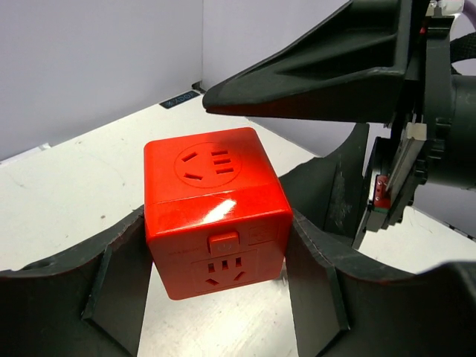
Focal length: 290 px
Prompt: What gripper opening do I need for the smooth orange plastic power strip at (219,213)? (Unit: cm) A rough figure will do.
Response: Close to 6 cm.

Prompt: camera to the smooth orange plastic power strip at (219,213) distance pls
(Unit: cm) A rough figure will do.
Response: I'd estimate 11 cm.

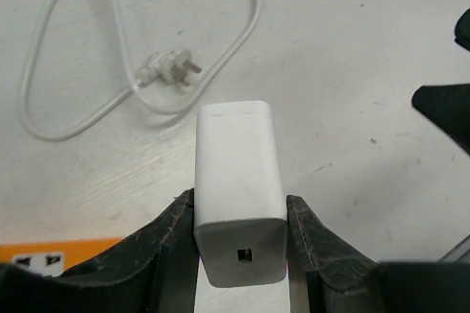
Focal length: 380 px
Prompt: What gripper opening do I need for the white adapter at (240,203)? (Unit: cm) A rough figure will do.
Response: Close to 3 cm.

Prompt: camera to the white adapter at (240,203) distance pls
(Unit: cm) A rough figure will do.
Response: I'd estimate 12 cm.

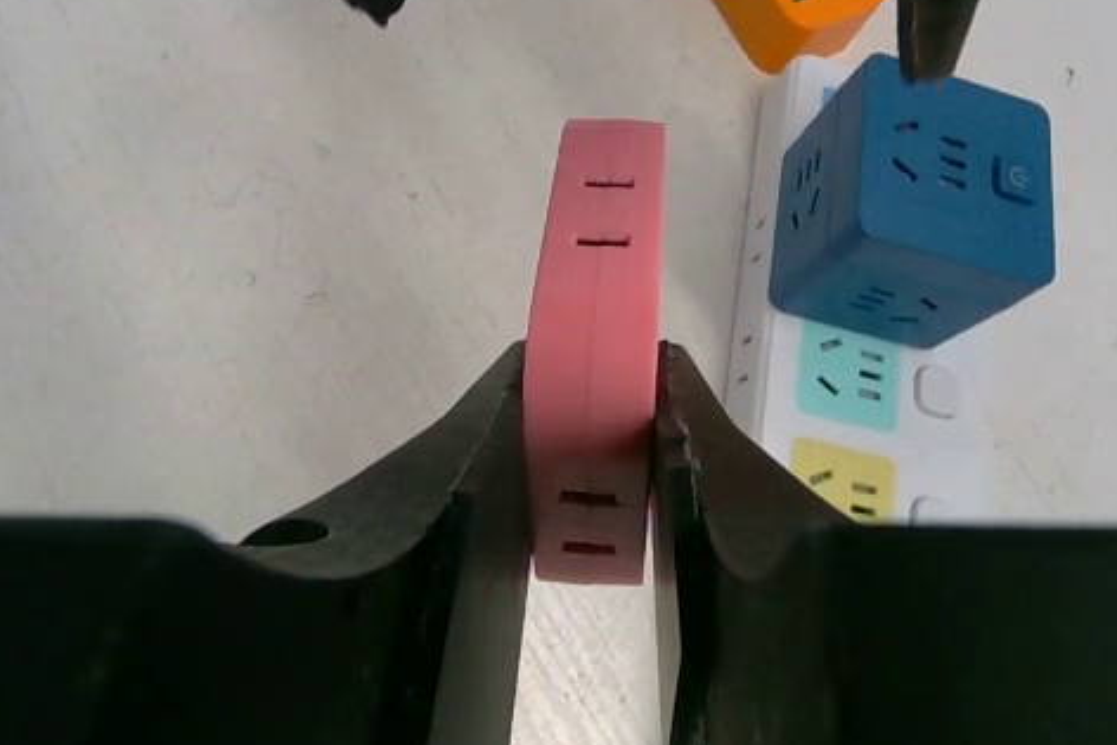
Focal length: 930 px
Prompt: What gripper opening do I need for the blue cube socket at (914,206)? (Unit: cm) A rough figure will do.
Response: Close to 8 cm.

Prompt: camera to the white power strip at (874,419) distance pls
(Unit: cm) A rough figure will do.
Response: I'd estimate 28 cm.

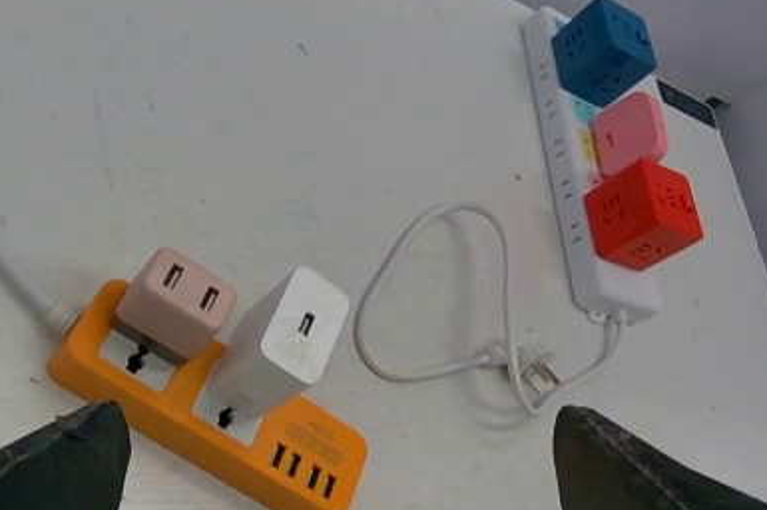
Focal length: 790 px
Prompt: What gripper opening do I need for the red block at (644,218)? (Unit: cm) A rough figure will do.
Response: Close to 8 cm.

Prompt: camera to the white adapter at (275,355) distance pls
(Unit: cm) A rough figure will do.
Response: I'd estimate 33 cm.

